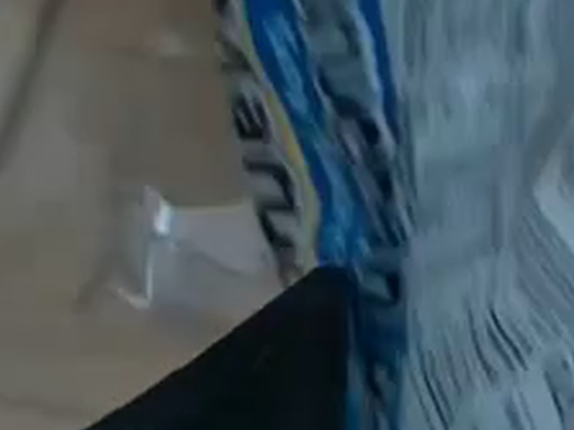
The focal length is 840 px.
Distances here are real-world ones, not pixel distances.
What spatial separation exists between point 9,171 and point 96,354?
46 mm

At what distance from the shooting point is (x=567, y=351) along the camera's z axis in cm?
13.4

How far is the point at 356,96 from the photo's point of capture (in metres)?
0.111

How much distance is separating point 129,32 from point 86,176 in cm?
3.3

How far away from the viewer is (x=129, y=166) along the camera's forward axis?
19.1cm

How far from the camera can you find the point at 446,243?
12.0 centimetres

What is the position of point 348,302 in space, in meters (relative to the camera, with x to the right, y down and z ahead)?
(0.008, 0.011, 0.110)

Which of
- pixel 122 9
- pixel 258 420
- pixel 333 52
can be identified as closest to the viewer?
pixel 258 420

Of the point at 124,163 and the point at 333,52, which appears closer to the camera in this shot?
the point at 333,52

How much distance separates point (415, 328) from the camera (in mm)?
116

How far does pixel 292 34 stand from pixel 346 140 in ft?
0.052

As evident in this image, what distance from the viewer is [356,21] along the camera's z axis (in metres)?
0.108

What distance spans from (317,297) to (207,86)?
0.338 feet

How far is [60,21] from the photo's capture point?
18.3 centimetres

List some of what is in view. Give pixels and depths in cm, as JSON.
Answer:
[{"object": "blue packet", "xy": [407, 132], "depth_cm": 11.4}]

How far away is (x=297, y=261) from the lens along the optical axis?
12.2 centimetres

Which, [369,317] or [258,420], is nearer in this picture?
[258,420]

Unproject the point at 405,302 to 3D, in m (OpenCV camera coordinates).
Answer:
(0.017, 0.012, 0.115)
